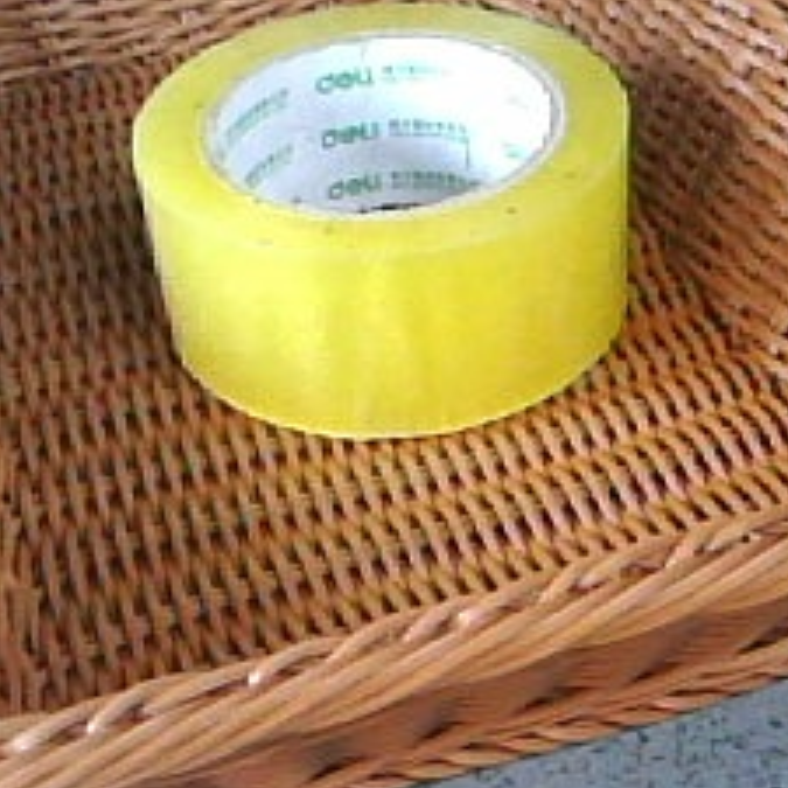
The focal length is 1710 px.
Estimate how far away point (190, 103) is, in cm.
39.1
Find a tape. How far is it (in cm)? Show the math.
Pixel: (355, 306)
Edges: (148, 220), (625, 220)
Size in pixels = 625 − 148 = 477 px
True size ≈ 10.3 cm
Depth = focal length × true size / size in pixels = 1710 × 10.3 / 477 = 36.9 cm
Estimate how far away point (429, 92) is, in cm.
42.1
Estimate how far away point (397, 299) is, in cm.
35.3
